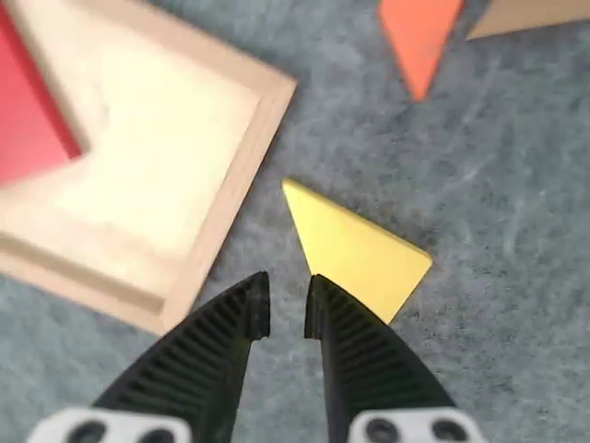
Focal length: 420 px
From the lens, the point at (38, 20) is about 149 millimetres away.
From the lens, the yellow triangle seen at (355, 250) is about 173 millimetres away.
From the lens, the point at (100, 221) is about 173 millimetres away.
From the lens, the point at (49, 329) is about 191 millimetres away.
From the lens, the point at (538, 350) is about 200 millimetres away.
